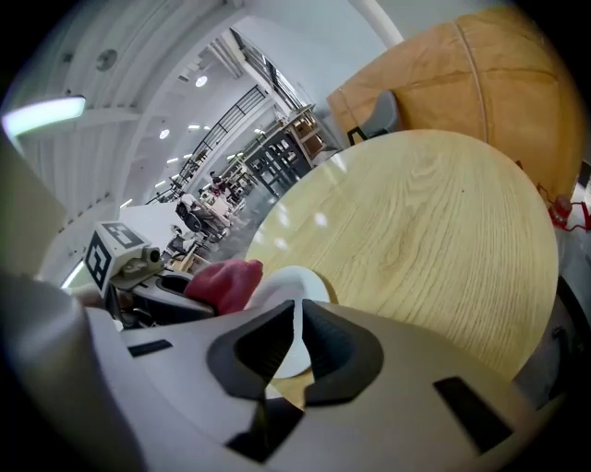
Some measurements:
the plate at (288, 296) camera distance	8.0in
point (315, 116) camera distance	63.0in
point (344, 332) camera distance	2.6in
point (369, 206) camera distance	8.5in
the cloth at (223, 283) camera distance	5.9in
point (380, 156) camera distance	11.1in
